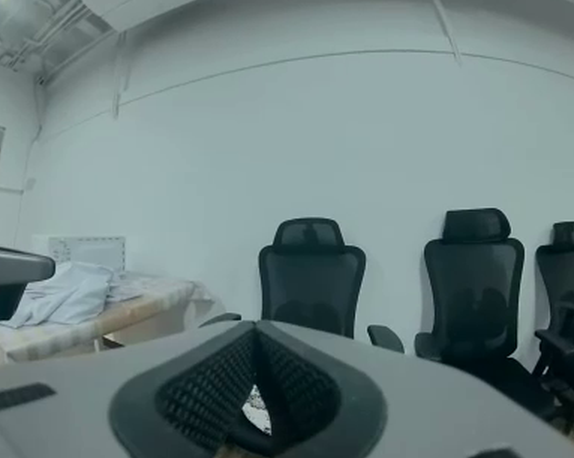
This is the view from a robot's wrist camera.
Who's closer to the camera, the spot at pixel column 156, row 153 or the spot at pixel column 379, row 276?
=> spot at pixel column 379, row 276
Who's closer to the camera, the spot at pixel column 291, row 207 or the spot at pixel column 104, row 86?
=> spot at pixel column 291, row 207
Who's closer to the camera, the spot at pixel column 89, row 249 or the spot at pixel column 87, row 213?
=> spot at pixel column 89, row 249
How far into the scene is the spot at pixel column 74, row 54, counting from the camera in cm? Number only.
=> 147
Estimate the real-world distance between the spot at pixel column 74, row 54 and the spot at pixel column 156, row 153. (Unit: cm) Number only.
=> 206
